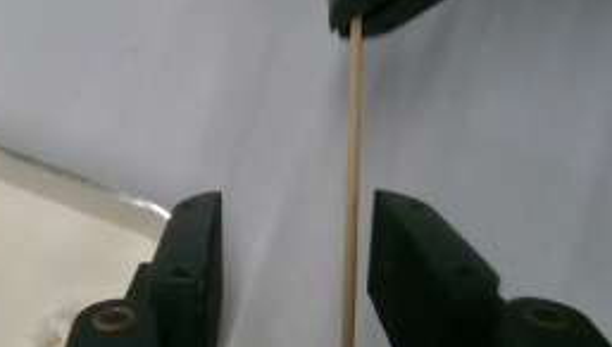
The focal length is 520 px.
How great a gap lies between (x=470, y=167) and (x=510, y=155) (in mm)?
13

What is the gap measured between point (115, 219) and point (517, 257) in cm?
11.9

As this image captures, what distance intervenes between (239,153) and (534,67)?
96 millimetres

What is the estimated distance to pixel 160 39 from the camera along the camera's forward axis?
169 mm

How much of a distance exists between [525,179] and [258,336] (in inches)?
3.64

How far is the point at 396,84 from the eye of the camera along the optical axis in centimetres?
16.9

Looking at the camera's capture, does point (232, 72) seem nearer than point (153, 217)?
No

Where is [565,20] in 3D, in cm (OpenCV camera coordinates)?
(8.1, -4.8, 17.6)

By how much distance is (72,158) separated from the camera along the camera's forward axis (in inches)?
6.22

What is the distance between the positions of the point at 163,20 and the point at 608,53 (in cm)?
14.1

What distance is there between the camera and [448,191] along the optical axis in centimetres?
16.2

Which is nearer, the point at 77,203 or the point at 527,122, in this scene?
the point at 77,203

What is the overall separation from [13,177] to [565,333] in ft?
0.480

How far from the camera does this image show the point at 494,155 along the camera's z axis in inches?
6.49

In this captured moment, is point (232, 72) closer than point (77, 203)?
No

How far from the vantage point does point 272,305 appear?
0.495 feet

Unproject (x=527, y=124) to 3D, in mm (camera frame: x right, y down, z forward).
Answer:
(67, -15, 167)

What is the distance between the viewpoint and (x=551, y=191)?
0.535ft

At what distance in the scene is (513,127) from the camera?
16.7 centimetres

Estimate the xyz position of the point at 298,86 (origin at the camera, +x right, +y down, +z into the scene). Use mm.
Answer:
(-3, -27, 167)

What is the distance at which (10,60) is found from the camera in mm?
165
